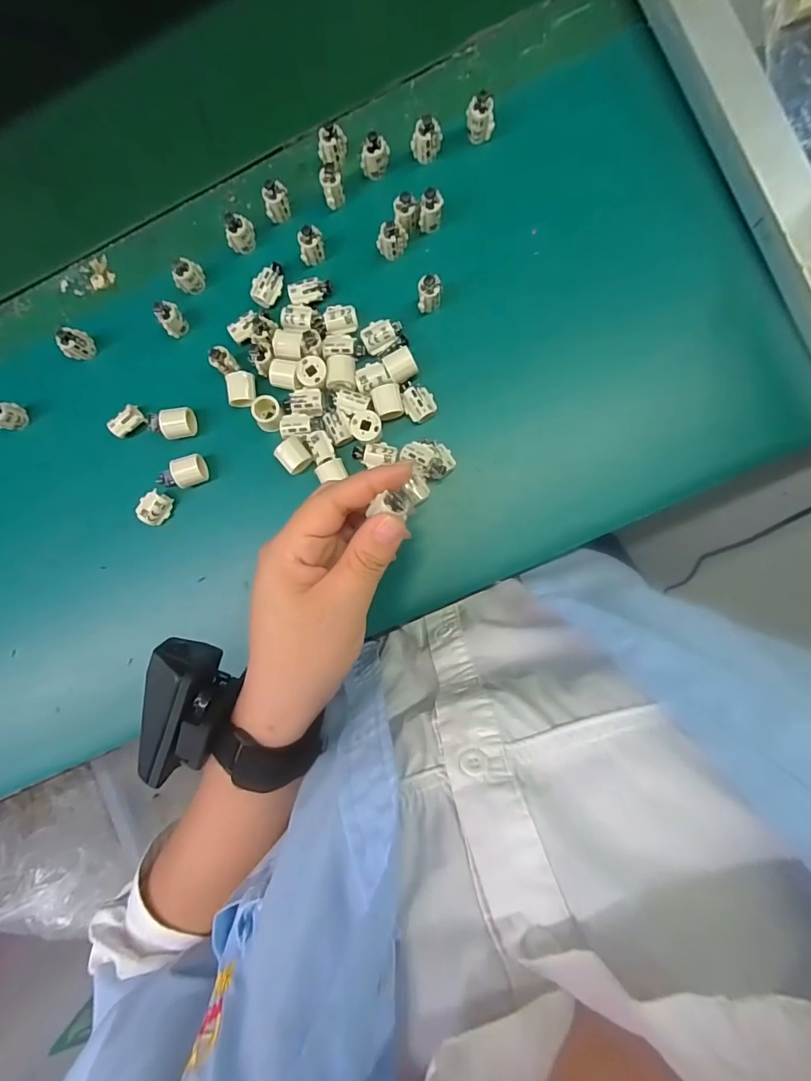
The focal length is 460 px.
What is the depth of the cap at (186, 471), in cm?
31.8
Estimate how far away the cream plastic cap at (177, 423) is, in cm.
32.1
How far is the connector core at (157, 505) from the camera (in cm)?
32.3
